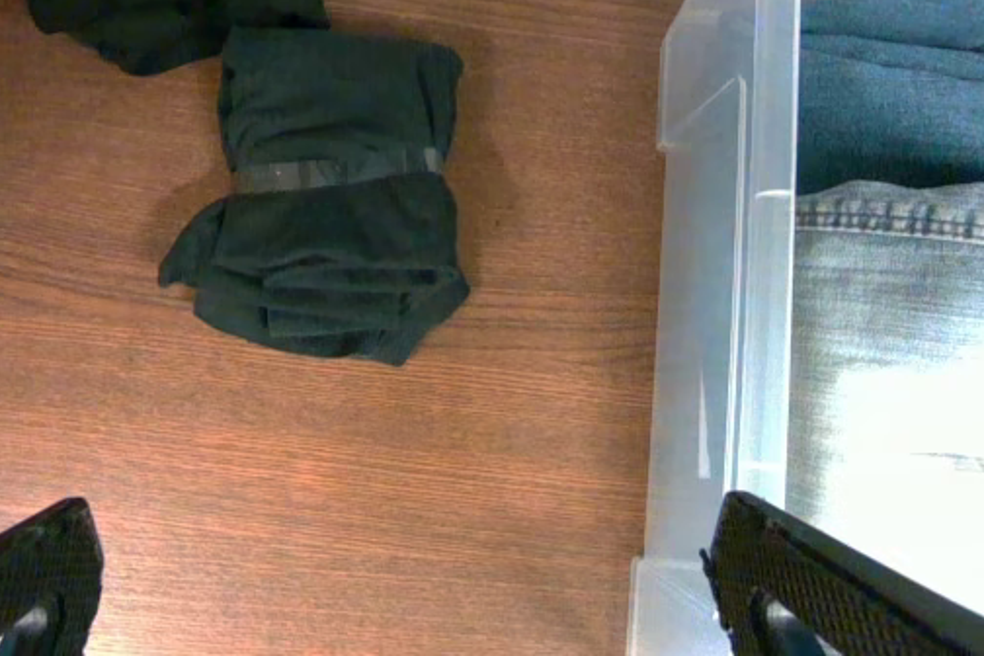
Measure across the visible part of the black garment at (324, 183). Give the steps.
Actual size: about 15.0 cm
Endpoints: (306, 352), (340, 36)
Size in pixels = sqrt((340 - 306)^2 + (352 - 36)^2) = 318 px
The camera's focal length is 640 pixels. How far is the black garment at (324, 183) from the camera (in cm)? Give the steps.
Depth = focal length * actual size / size in pixels = 640 * 15.0 / 318 = 30.2 cm
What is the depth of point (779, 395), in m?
0.18
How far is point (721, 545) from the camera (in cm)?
9.4
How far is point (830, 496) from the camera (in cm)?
22.9
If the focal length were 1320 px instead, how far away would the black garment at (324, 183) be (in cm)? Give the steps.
Depth = focal length * actual size / size in pixels = 1320 * 15.0 / 318 = 62.3 cm
